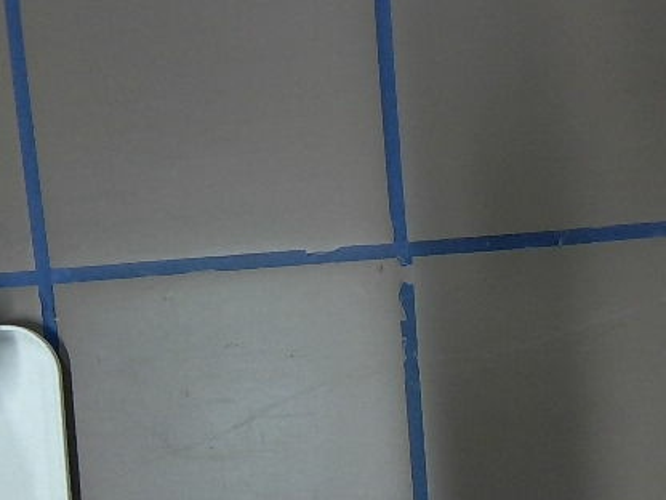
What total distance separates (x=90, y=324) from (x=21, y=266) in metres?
0.06

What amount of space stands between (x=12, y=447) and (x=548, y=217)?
390mm

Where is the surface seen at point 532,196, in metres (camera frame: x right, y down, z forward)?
(0.128, -0.034, 0.474)

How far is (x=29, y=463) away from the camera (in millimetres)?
506

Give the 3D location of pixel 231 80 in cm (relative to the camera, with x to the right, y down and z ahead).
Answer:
(-6.5, -10.8, 48.6)

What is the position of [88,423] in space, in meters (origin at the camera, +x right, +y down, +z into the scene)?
(-0.165, 0.118, 0.504)

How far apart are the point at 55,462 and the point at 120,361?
3.27 inches

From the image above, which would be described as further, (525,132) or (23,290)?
(23,290)

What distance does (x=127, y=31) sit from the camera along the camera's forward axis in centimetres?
49.0

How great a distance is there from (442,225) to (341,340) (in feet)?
0.33

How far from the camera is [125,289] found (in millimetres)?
498

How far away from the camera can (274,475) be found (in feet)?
1.62

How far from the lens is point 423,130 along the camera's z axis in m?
0.48

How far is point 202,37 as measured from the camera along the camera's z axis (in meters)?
0.49

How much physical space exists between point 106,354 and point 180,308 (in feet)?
0.20

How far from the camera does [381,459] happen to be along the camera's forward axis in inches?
19.25

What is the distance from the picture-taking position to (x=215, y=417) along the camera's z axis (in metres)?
0.50

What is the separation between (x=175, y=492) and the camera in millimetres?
501

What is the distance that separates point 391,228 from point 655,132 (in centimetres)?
17.8
